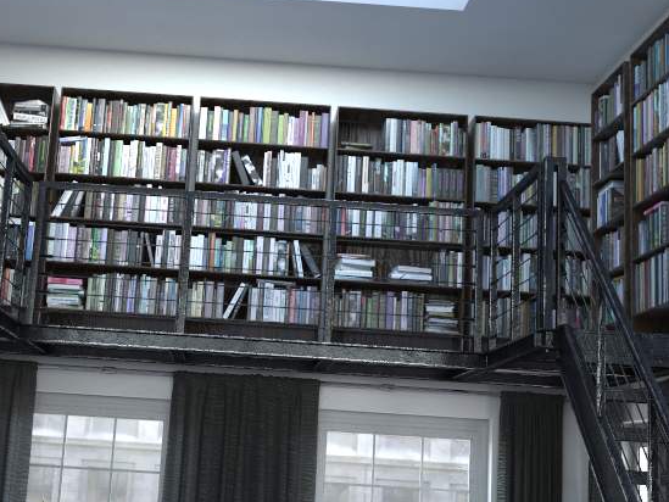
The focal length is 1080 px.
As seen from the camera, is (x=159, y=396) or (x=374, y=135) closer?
(x=159, y=396)

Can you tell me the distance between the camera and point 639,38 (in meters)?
6.76

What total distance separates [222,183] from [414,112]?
1341 mm

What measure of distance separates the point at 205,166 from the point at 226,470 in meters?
1.93

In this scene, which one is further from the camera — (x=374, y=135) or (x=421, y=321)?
(x=374, y=135)

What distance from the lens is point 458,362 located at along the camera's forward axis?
6.16 meters

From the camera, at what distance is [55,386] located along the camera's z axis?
6806mm

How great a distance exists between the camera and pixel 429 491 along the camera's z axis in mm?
7061

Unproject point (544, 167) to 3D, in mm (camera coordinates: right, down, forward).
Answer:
(999, -400, 5250)

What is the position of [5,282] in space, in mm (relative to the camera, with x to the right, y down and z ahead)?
(-2058, 194, 6639)

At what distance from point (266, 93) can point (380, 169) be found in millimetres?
983

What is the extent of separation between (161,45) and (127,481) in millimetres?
2877

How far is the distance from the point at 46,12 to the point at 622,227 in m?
3.70

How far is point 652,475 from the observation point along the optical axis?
12.8 feet

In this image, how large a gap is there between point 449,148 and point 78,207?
2428 mm

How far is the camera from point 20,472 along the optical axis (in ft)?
21.6

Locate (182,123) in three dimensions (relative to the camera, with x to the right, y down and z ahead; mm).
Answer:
(-989, -827, 6960)

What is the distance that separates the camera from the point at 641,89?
5.93 m

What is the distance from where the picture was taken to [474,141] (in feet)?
23.3

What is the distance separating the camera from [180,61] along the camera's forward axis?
731cm
